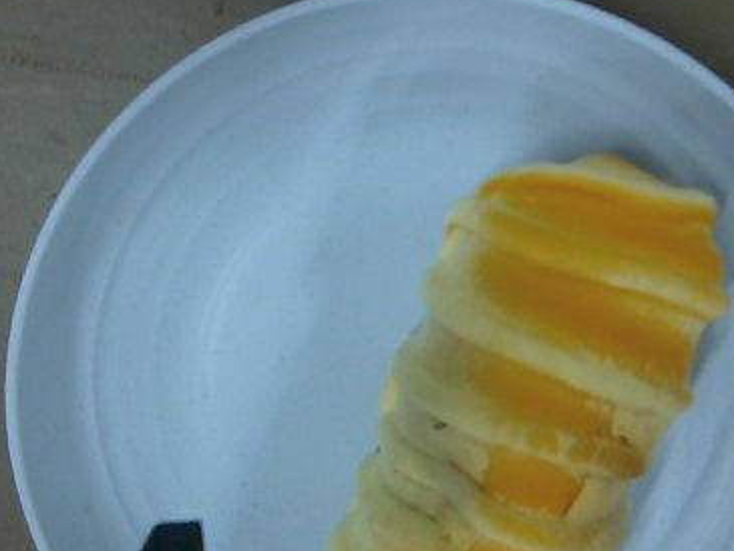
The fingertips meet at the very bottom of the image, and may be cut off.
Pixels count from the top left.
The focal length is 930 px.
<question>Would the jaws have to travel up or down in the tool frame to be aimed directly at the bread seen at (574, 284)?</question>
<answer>Up</answer>
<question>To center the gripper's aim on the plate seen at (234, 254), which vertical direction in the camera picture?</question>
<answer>Up</answer>
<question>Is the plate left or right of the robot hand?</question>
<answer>Left</answer>
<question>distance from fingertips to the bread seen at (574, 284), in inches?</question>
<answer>Approximately 2.2 in</answer>
